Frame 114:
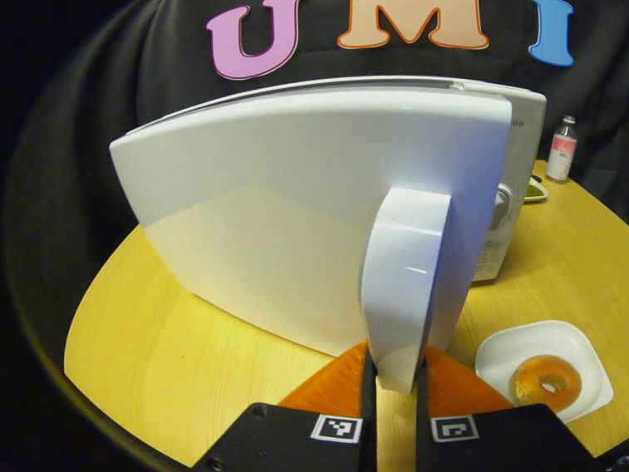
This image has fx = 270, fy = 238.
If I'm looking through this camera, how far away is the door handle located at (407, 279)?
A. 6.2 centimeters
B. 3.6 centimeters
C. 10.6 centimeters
A. 6.2 centimeters
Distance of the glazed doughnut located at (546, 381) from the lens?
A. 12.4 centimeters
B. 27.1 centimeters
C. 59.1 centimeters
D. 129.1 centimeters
A. 12.4 centimeters
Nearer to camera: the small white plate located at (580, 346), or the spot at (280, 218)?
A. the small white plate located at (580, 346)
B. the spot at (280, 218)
B. the spot at (280, 218)
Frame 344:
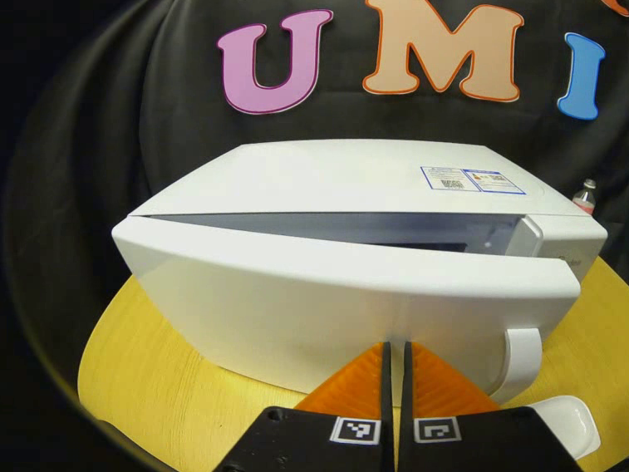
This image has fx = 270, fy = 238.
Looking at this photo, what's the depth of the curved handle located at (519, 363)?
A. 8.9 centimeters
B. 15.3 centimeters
A. 8.9 centimeters
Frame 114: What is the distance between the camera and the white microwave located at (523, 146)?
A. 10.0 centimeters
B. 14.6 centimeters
B. 14.6 centimeters
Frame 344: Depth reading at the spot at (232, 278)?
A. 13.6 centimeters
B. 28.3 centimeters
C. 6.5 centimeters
A. 13.6 centimeters
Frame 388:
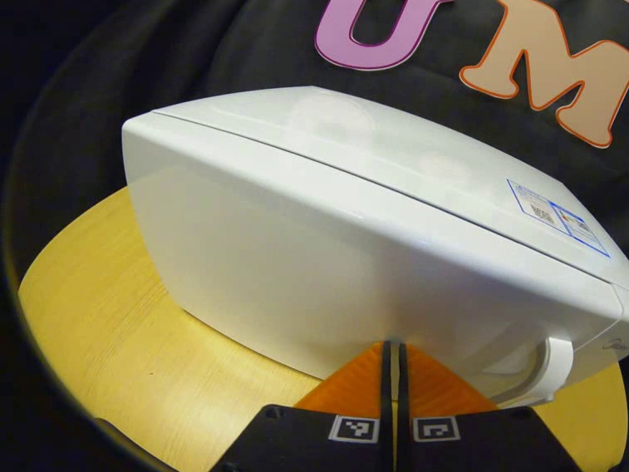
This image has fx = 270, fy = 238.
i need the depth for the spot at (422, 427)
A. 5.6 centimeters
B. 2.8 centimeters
A. 5.6 centimeters
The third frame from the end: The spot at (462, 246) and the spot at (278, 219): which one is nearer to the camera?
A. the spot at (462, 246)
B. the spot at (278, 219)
A. the spot at (462, 246)
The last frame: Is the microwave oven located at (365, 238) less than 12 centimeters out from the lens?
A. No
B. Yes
B. Yes
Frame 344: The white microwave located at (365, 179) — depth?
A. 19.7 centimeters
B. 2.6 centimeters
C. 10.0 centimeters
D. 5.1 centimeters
A. 19.7 centimeters
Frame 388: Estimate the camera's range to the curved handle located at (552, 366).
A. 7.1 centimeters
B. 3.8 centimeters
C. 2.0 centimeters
A. 7.1 centimeters
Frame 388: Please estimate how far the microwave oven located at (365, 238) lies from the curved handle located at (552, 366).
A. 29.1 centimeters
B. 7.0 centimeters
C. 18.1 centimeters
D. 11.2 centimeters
D. 11.2 centimeters
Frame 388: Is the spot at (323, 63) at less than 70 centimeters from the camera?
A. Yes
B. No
A. Yes
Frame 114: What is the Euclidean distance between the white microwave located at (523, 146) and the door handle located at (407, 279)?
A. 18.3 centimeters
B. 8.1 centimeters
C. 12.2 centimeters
A. 18.3 centimeters
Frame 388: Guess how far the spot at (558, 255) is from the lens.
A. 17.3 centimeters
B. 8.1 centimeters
B. 8.1 centimeters
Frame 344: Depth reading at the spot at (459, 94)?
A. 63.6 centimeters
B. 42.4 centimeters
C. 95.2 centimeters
B. 42.4 centimeters
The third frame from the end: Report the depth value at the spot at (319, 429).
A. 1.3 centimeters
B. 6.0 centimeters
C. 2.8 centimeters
B. 6.0 centimeters
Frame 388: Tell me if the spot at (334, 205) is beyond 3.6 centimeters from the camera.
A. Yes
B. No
A. Yes
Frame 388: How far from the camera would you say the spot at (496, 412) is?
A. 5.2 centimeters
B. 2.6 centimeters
A. 5.2 centimeters
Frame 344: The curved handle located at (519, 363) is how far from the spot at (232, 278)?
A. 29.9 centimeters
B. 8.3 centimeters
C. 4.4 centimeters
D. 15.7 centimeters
D. 15.7 centimeters
